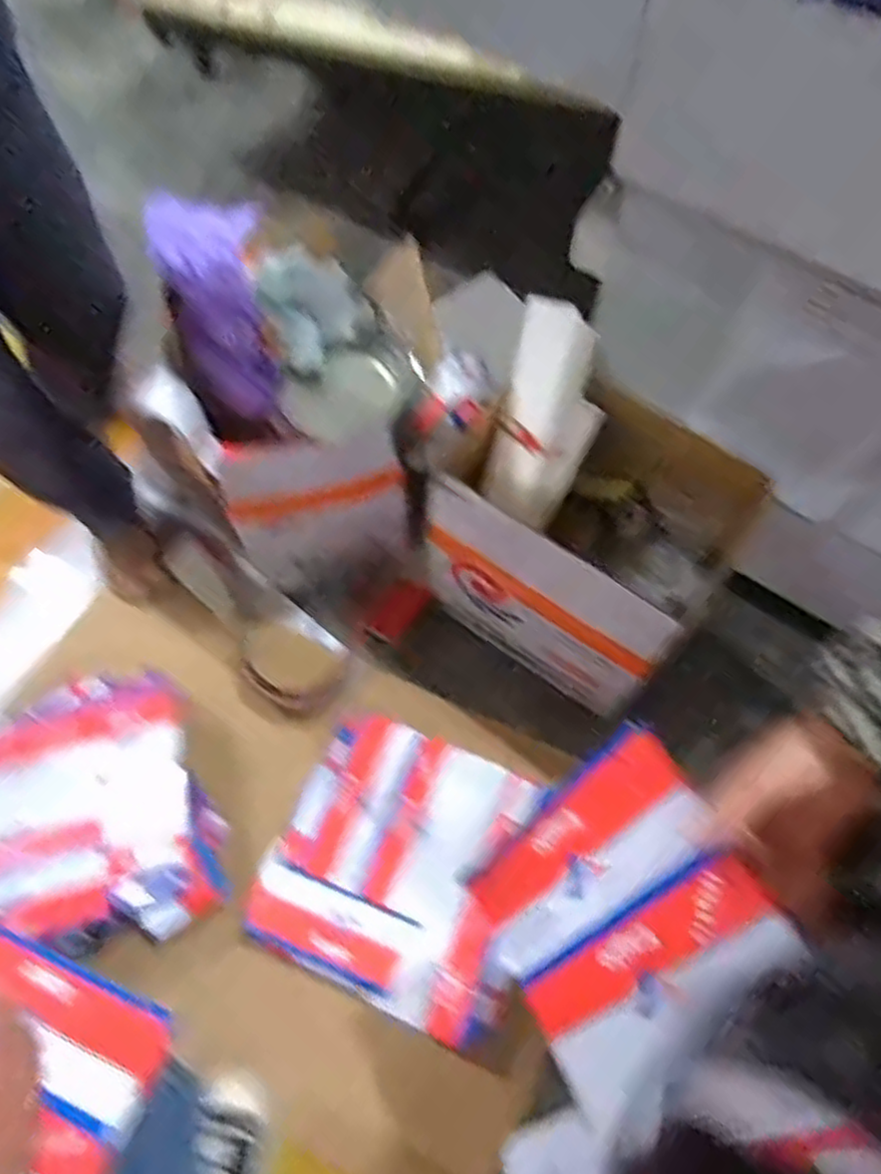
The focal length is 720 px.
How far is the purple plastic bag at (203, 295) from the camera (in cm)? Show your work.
Endpoints: (203, 202), (230, 414)
Physical size ≈ 29.1 cm
Size in pixels = √((230 − 203)² + (414 − 202)²) = 214 px
Depth = focal length × physical size / size in pixels = 720 × 29.1 / 214 = 97.9 cm
